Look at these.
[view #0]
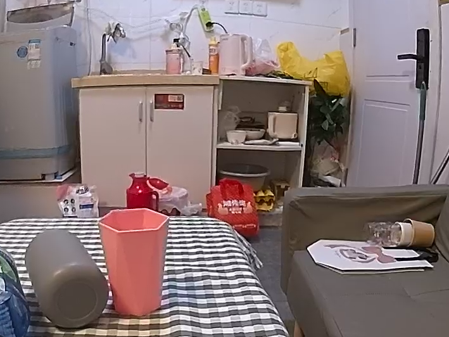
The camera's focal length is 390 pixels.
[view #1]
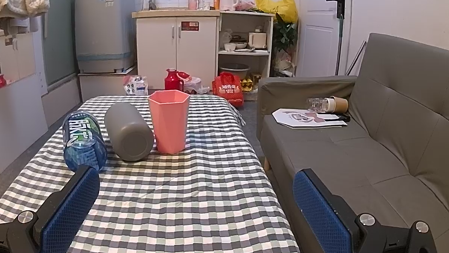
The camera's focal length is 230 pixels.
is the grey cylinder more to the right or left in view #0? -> left
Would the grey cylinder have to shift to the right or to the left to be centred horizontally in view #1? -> right
